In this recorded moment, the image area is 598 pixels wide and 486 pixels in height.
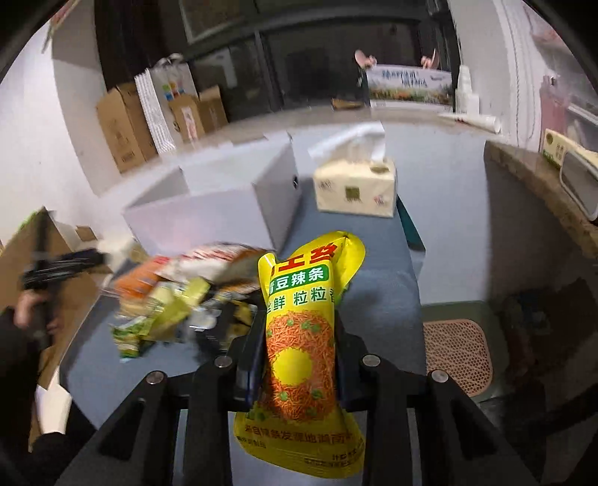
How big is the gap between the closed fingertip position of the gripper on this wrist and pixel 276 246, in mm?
206

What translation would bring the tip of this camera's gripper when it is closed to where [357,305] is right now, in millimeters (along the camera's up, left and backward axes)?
(-16, -69, -119)

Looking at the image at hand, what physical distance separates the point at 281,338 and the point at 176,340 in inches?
8.29

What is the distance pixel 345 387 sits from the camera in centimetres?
6.7

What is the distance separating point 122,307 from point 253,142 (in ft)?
1.423

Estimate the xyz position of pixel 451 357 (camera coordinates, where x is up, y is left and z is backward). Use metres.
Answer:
(-0.363, -0.577, -0.645)

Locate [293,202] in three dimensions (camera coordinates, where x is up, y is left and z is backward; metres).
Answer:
(0.101, 0.003, -0.409)

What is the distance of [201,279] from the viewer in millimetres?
248

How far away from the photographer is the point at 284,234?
366 mm

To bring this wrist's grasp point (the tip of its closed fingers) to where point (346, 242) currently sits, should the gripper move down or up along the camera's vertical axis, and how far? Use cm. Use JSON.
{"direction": "up", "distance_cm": 4.6}

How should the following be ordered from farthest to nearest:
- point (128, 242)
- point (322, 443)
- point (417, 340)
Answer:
point (128, 242), point (417, 340), point (322, 443)

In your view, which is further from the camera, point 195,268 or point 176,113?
point 176,113

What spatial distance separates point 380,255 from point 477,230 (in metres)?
0.441

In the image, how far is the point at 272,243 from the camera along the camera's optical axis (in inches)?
12.39

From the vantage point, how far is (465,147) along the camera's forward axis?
363 millimetres

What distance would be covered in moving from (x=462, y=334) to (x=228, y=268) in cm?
90.8

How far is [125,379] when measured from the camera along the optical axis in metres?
0.211

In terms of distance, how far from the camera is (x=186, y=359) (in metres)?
0.230

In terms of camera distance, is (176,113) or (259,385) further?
(176,113)

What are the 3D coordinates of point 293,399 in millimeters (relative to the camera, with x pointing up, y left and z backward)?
(-52, 0, -73)

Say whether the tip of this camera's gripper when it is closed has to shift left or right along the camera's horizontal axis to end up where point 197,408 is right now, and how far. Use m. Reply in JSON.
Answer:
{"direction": "left", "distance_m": 0.029}

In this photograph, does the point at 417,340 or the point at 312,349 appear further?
the point at 417,340

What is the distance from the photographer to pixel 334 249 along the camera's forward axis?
0.127 m

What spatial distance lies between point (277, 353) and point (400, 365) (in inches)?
6.32

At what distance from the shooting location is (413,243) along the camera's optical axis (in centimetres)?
57.4

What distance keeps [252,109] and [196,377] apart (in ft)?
3.710

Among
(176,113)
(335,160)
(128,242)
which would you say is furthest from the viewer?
(128,242)
